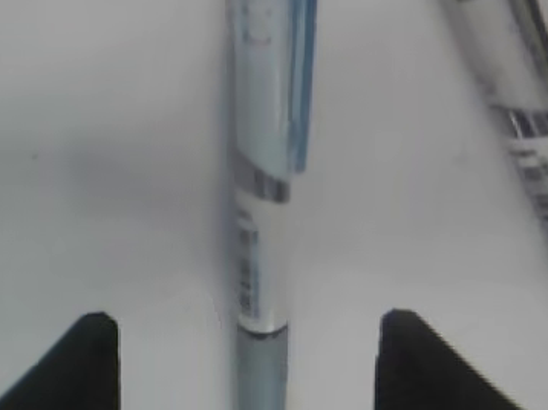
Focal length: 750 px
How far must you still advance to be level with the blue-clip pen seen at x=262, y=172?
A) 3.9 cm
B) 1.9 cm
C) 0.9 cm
A
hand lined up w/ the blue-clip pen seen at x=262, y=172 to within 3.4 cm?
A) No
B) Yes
B
